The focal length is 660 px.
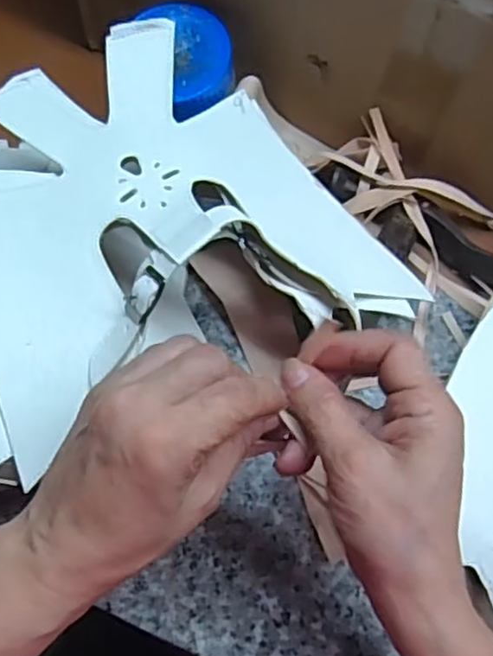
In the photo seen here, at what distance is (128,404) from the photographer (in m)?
0.242

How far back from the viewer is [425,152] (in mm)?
464

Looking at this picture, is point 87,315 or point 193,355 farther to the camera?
point 87,315

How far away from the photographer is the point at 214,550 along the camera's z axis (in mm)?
369

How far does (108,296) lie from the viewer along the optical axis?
1.143 ft

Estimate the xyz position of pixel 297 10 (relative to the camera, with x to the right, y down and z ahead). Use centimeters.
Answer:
(3.1, -19.5, 42.0)

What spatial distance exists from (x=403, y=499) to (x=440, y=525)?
0.018m

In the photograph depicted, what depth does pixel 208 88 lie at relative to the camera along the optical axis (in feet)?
1.365

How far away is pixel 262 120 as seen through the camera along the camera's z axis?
43.6cm

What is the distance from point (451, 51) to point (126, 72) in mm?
194

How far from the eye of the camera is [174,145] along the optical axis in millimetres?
387

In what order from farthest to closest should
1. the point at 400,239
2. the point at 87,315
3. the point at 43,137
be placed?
the point at 400,239
the point at 43,137
the point at 87,315

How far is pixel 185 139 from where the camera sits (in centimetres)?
39.3

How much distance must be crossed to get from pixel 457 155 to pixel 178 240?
0.228m

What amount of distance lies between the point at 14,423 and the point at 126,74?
22.1cm

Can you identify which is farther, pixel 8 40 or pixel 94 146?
pixel 8 40

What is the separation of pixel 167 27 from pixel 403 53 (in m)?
0.144

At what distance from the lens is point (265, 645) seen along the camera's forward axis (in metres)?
0.351

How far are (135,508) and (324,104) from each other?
12.94 inches

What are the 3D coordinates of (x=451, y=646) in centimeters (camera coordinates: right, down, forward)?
(7.9, 12.3, 25.4)

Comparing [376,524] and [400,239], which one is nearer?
[376,524]

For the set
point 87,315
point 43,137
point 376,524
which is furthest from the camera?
point 43,137

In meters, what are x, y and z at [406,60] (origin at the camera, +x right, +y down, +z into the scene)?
(0.097, -0.163, 0.419)
